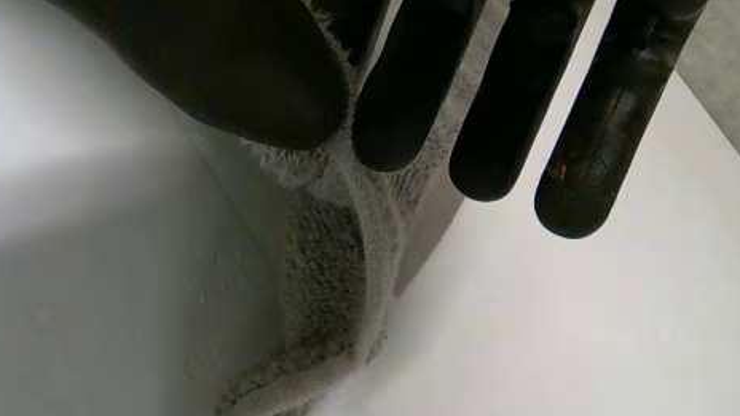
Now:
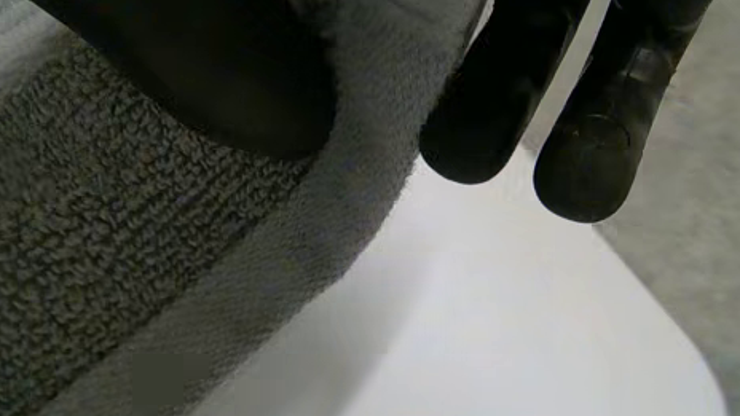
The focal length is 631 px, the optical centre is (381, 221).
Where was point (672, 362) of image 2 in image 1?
out of view
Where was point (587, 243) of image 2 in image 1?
out of view
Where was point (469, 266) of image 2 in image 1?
[739, 291]
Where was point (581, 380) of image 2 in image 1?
out of view
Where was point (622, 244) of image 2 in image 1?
out of view
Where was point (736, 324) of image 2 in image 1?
out of view
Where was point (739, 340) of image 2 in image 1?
out of view
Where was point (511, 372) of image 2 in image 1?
out of view
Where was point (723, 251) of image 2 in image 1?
out of view
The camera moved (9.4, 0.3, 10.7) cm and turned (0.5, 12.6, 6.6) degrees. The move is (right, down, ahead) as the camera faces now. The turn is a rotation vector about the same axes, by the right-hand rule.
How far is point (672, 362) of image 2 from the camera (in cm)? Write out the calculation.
Same point in image 1: out of view, so can't triangulate
Depth: about 47.5 cm
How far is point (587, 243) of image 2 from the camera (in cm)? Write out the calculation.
Same point in image 1: out of view, so can't triangulate
Depth: about 50.9 cm
